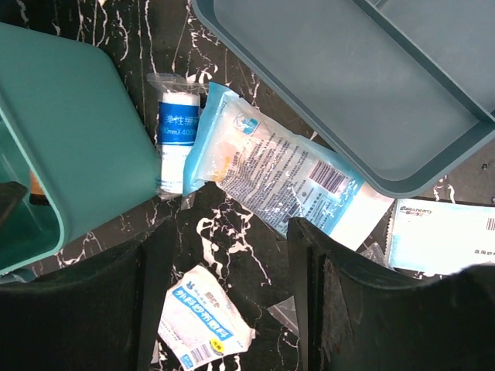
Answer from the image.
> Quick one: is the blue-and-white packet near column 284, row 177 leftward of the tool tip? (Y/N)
N
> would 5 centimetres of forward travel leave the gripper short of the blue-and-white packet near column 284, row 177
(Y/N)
Y
